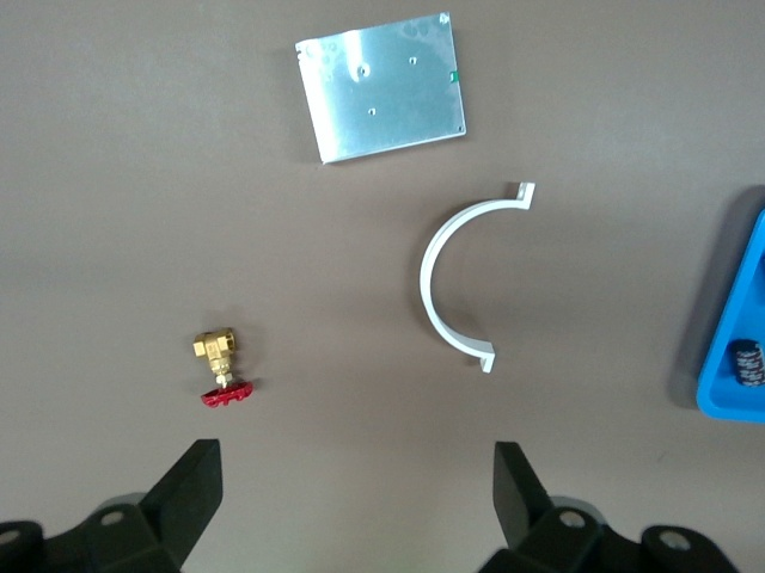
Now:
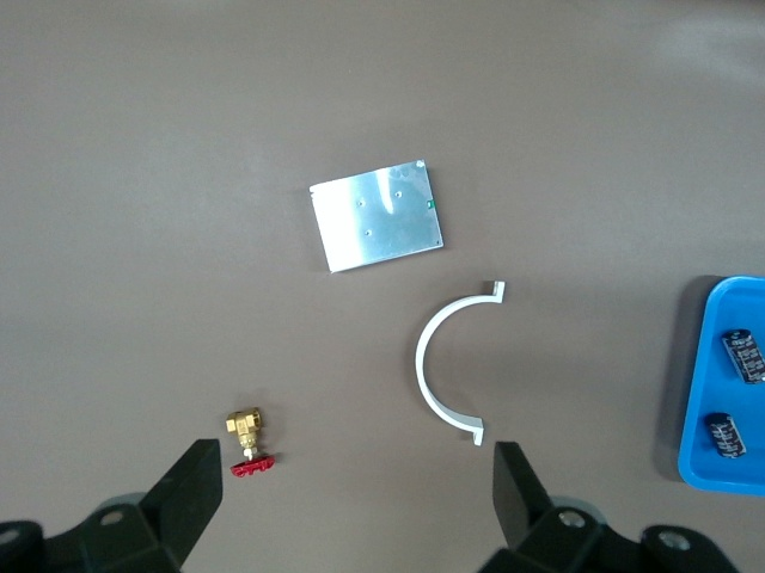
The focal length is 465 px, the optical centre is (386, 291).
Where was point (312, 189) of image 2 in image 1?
[299, 47]
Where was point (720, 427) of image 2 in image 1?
[746, 356]
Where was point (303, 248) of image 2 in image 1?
[285, 131]
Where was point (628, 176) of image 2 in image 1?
[695, 53]
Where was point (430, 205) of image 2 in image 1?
[454, 78]
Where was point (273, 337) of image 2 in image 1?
[248, 244]
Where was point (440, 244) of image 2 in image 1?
[462, 131]
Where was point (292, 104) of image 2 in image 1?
out of view
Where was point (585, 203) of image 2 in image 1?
[638, 88]
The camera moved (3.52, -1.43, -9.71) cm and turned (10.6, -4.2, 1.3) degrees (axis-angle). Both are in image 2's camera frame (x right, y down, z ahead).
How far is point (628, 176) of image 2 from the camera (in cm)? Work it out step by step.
In image 1: (695, 53)
Lens distortion: small
Corrected for the turn = (695, 53) rotated by (-10.6, 4.2, -1.3) degrees = (716, 137)
Shift in x = 716 − 628 = 88 px
Pixels from centre = 716 − 386 = 330 px
Depth = (focal length × move right − pixels from centre × move ahead) / shift = (465 × 3.52 − 330 × (-9.71)) / 88 = (1636.8 − (-3204.3)) / 88 = 4841.1 / 88 = 55.0 cm
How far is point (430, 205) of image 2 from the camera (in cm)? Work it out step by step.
In image 1: (454, 78)
Lens distortion: small
Corrected for the turn = (454, 78) rotated by (-10.6, 4.2, -1.3) degrees = (480, 171)
Shift in x = 480 − 430 = 50 px
Pixels from centre = 480 − 386 = 94 px
Depth = (focal length × move right − pixels from centre × move ahead) / shift = (465 × 3.52 − 94 × (-9.71)) / 50 = (1636.8 − (-912.74)) / 50 = 2549.54 / 50 = 51.0 cm
